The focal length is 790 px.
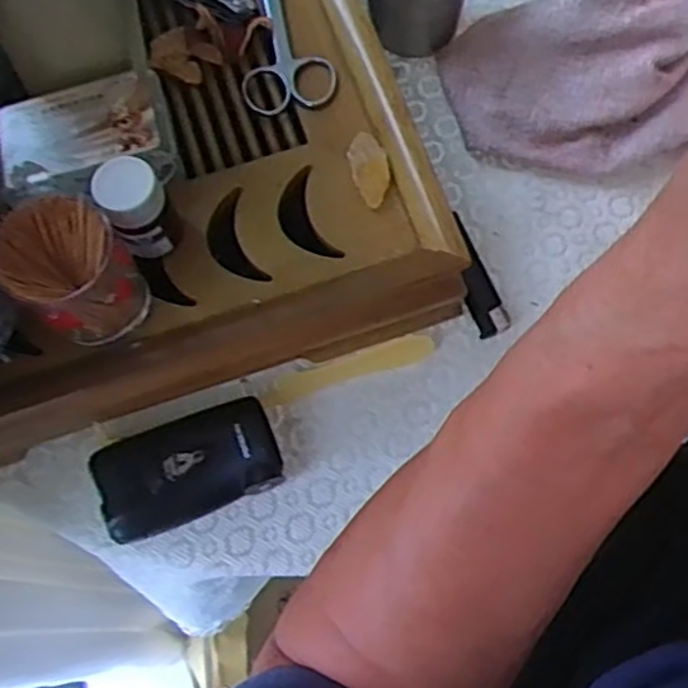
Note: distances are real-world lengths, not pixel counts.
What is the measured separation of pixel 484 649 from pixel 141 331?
205mm

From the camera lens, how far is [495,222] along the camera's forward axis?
45.6 cm

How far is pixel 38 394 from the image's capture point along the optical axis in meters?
0.362

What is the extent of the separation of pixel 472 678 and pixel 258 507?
0.498 feet

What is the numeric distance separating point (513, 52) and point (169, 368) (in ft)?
0.894

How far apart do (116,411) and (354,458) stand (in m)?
0.124

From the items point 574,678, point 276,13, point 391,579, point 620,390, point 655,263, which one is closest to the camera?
point 655,263

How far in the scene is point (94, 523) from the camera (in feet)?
1.354

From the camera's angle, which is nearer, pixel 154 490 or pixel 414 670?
pixel 414 670

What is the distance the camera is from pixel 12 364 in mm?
369

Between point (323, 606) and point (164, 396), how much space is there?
145mm

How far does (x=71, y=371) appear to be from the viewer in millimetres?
378

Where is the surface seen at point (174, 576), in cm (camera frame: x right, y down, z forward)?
(-8.8, 12.1, 41.7)

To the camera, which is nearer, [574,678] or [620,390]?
[620,390]

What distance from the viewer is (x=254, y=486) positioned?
0.400m

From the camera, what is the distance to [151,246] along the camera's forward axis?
14.55 inches

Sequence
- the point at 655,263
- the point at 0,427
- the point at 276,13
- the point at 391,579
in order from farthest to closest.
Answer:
the point at 276,13
the point at 0,427
the point at 391,579
the point at 655,263

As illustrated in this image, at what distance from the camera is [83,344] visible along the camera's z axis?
14.30 inches

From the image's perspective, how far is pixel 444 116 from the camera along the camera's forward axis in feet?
1.565

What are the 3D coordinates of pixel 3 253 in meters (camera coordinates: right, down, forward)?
(-0.140, -0.037, 0.327)

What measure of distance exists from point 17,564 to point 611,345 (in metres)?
0.412

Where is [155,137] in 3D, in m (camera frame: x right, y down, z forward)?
(-0.088, -0.096, 0.369)
